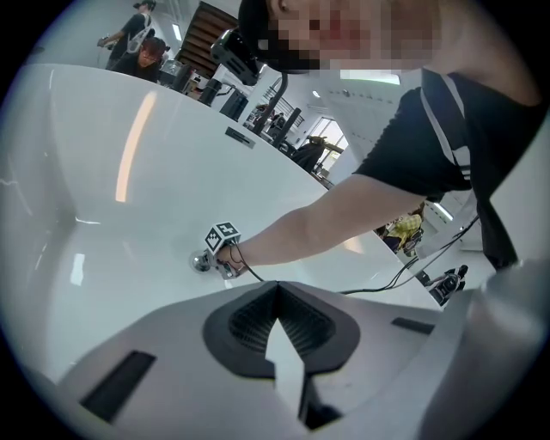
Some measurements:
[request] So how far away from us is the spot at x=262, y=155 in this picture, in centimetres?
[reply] 49.6 cm
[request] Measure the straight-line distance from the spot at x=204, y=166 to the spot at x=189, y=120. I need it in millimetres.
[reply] 157 mm
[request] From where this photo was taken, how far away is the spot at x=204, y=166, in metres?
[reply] 0.397 m
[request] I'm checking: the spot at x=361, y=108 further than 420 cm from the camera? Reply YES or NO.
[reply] NO
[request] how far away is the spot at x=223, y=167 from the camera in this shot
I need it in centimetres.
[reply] 43.6 cm
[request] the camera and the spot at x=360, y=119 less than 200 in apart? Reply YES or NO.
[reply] YES
